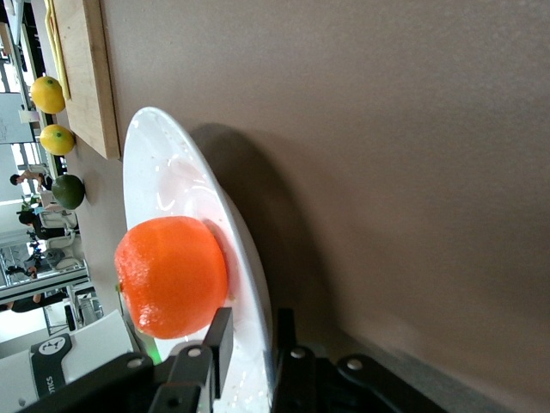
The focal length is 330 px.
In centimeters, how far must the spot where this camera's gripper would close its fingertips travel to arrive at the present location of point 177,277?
4.6

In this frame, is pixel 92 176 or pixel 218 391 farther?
pixel 92 176

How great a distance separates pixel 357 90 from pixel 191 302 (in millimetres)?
126

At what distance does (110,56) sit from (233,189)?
27.5 cm

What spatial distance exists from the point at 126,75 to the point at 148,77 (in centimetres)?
6.7

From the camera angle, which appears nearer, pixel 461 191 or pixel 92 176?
pixel 461 191

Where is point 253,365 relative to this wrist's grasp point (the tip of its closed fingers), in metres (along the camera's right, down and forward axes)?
(-0.003, 0.031, 0.028)

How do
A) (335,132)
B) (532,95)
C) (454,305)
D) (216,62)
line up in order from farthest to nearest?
(216,62), (335,132), (454,305), (532,95)

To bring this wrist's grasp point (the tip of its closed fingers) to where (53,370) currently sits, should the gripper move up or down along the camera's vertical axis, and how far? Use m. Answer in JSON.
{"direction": "down", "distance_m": 0.189}

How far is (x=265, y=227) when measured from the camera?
0.177 metres

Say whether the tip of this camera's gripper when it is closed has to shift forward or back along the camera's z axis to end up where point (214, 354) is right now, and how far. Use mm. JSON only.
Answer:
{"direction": "back", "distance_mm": 36}

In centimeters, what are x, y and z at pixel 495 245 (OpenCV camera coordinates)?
(5.8, 1.0, 8.8)

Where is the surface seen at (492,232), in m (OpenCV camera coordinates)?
(0.057, 0.007, 0.087)

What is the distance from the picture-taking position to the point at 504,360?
9.1 centimetres

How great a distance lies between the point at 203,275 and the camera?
17.2cm

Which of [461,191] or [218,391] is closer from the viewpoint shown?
[461,191]

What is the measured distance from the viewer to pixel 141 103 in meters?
0.306

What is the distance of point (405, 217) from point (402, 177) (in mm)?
13

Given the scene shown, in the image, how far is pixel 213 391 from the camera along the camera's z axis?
0.123 metres

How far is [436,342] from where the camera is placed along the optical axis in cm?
10.8

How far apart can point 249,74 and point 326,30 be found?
0.174 ft

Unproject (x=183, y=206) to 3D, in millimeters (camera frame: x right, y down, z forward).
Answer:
(-65, -1, 230)

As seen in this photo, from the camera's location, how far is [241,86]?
170mm

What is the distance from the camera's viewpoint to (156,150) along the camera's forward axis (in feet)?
0.708

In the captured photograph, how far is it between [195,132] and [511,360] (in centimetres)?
20.1

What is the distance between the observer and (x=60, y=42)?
1.710 feet

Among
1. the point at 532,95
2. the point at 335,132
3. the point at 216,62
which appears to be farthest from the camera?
the point at 216,62
